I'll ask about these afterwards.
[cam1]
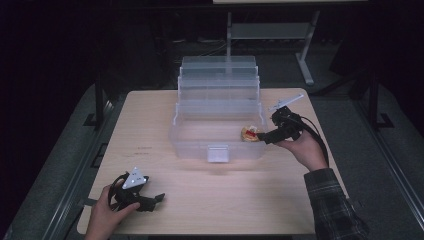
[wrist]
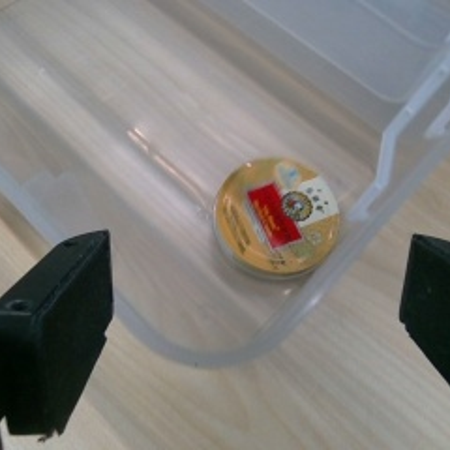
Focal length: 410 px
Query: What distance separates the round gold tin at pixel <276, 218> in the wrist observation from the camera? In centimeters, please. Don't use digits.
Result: twenty-three centimetres
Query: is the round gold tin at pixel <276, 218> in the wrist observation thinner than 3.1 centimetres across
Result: no
